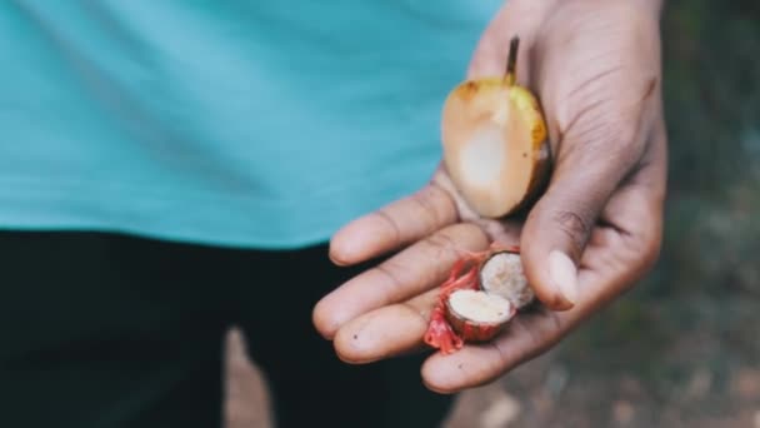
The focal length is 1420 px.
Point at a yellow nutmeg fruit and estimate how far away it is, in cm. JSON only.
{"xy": [495, 142], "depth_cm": 59.5}
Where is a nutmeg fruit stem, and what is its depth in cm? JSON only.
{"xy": [511, 61], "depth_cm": 56.2}
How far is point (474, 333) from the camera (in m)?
0.501
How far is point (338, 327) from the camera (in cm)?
49.1
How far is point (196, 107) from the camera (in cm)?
54.2
